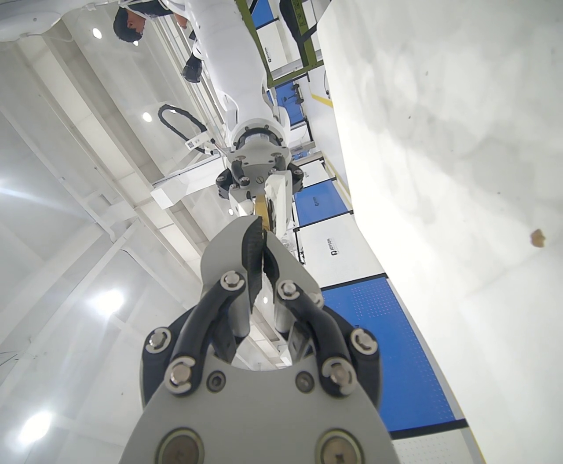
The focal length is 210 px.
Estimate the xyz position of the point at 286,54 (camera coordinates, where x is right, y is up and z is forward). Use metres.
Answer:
(0.473, 4.153, 4.668)

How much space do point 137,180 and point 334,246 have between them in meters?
3.389

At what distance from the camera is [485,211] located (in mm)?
170

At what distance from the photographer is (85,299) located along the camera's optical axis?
2.551 metres

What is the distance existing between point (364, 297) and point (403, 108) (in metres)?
2.522

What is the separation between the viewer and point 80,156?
2.927m

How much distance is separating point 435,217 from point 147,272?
154.85 inches

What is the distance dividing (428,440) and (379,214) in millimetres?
1997

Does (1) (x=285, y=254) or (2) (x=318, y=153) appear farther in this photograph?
(2) (x=318, y=153)

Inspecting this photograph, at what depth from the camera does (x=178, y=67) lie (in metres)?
4.379

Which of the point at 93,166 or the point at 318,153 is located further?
the point at 318,153

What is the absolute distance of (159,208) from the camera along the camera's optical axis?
3.724m

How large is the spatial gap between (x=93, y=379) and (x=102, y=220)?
210.5 cm

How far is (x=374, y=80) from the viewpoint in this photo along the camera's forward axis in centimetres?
29.6

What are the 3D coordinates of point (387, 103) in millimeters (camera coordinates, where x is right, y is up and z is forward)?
(169, 183, 283)

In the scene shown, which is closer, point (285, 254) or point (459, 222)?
point (285, 254)

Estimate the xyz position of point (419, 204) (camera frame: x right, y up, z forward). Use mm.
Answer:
(213, 41, 284)

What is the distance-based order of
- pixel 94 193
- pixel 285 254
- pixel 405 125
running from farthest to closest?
pixel 94 193 → pixel 405 125 → pixel 285 254

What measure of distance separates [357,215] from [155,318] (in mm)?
3795

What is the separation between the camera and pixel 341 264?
2884 millimetres

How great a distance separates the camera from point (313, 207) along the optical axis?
13.574 ft

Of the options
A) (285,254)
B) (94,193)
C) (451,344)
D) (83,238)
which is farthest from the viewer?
(94,193)

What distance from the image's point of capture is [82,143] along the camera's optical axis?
2977 millimetres
